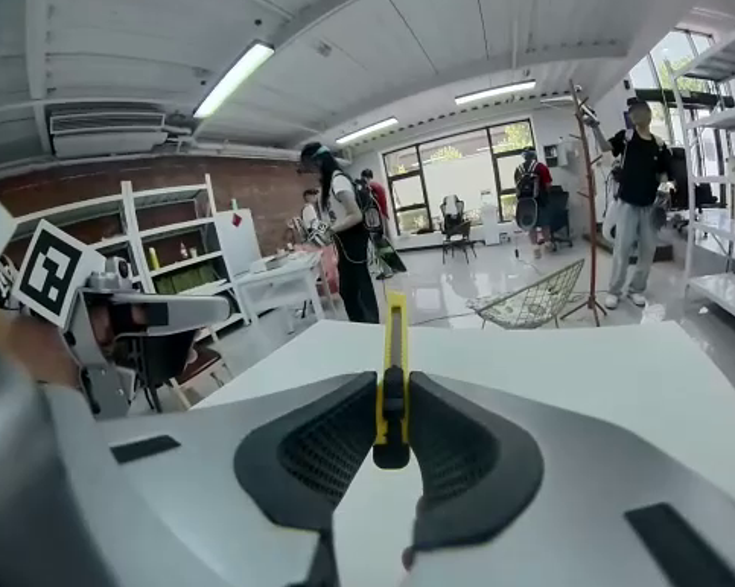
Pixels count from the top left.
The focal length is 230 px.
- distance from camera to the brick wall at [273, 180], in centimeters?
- about 393.1 cm
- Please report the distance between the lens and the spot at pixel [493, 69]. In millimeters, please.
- about 1849 mm
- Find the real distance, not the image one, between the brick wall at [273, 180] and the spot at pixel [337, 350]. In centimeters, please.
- about 444.3 cm
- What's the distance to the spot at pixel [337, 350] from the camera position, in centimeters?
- about 49.6 cm
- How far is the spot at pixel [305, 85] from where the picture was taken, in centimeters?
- about 225.2 cm
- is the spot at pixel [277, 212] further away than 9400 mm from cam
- no
